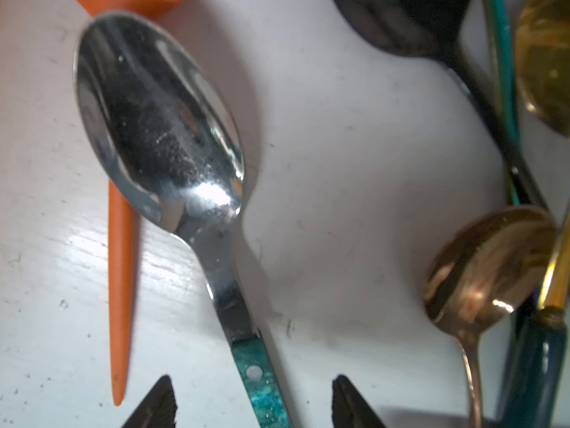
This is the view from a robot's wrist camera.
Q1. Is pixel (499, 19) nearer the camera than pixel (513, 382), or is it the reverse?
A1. pixel (499, 19)

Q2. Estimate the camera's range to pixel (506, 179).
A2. ~0.10 m

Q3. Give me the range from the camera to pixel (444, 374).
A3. ~0.12 m

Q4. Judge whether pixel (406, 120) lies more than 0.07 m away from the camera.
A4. yes

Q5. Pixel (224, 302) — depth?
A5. ~0.10 m

